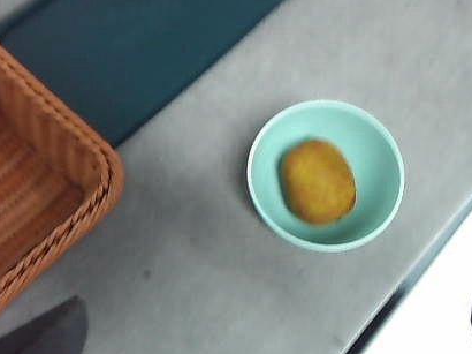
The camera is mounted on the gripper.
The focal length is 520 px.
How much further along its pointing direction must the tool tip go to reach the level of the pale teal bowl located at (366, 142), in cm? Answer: About 30.8 cm.
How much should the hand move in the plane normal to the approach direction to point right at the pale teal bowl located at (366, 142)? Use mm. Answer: Right 69 mm; down 48 mm.
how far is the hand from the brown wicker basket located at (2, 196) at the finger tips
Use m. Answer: About 0.371 m.
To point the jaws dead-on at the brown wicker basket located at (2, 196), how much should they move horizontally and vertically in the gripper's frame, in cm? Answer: Left 22.3 cm; down 8.6 cm.
